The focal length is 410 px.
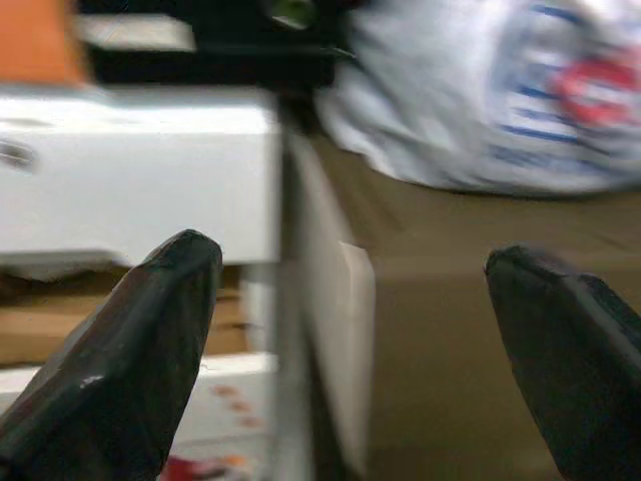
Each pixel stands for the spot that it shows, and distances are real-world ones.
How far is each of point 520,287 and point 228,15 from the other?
11.76 inches

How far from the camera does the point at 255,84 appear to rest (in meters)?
0.337

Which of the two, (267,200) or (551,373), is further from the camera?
(267,200)

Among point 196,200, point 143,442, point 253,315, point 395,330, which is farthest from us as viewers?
point 253,315

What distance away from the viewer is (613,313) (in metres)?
0.066

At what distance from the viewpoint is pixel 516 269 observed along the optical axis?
3.41 inches

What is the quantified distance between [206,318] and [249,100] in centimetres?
30.2

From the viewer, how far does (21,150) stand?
13.10 inches

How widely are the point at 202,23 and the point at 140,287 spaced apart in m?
0.294

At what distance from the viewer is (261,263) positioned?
480 millimetres

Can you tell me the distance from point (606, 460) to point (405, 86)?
34.1cm

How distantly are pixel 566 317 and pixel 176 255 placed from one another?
0.071 meters

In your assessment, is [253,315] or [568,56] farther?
[253,315]

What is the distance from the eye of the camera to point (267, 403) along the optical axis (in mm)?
537

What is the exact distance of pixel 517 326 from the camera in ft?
0.286

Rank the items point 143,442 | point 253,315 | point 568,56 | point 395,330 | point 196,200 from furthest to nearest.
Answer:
point 253,315 > point 196,200 > point 568,56 > point 395,330 > point 143,442

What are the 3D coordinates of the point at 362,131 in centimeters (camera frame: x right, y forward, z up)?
(4.2, 41.2, 10.6)

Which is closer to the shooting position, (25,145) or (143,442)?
(143,442)

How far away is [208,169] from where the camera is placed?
369mm

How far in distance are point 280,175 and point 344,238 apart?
0.137 m

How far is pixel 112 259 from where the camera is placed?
40.6 cm

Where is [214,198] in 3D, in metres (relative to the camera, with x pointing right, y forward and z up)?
(-0.100, 0.387, 0.036)

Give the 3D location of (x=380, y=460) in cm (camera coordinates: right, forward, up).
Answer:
(4.1, 27.8, -15.2)
